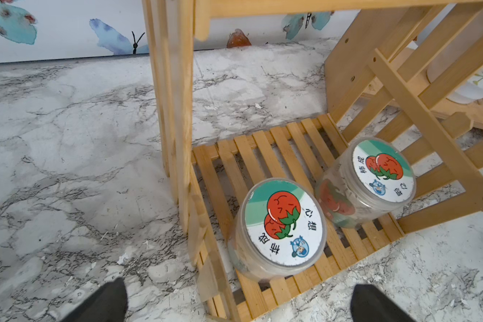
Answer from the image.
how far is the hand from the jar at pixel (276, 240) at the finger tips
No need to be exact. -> around 0.12 m
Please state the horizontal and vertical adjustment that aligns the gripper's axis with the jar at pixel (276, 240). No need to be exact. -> 0.03 m to the right / 0.07 m down
